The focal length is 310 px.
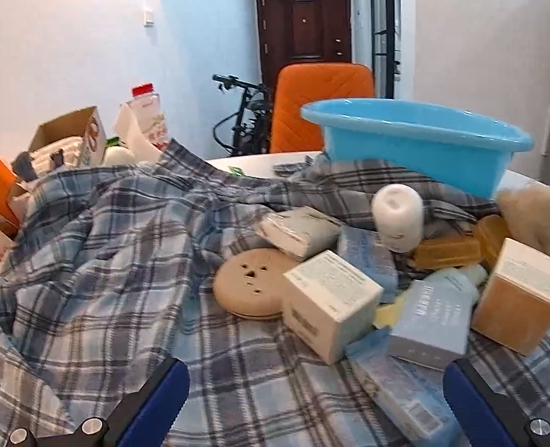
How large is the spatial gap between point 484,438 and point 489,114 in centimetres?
188.2

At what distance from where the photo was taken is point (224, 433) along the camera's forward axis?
0.156 metres

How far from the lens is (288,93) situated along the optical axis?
1.090 m

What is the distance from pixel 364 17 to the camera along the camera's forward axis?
2.816 meters

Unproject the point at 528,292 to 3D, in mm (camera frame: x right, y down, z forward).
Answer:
(163, 39, 147)

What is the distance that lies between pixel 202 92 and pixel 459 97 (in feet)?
5.126

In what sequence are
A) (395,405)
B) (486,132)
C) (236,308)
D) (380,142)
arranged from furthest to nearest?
(486,132)
(380,142)
(236,308)
(395,405)

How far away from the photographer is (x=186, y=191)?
442 mm

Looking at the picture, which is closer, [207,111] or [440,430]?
[440,430]

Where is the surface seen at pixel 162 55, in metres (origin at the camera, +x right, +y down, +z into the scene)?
(-0.593, -0.874, 1.354)

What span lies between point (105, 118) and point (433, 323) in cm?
120.2

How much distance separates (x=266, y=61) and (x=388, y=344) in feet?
14.077

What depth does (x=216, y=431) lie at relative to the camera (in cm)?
15.7

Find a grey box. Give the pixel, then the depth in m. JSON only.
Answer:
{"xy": [433, 324], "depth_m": 0.164}

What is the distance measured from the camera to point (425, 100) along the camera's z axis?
1431 millimetres

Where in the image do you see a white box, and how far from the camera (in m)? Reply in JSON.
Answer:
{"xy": [332, 301], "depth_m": 0.176}

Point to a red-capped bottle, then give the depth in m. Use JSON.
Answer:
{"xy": [147, 105], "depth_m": 0.484}

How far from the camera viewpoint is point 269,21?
3.488 meters

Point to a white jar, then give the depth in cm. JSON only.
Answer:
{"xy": [398, 217], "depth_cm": 21.1}

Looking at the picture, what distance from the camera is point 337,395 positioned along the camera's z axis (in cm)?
16.6

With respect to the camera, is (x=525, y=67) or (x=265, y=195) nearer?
(x=265, y=195)

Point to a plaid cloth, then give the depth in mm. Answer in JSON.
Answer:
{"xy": [266, 435], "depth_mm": 152}

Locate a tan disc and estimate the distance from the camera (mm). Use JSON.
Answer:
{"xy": [249, 284], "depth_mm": 250}
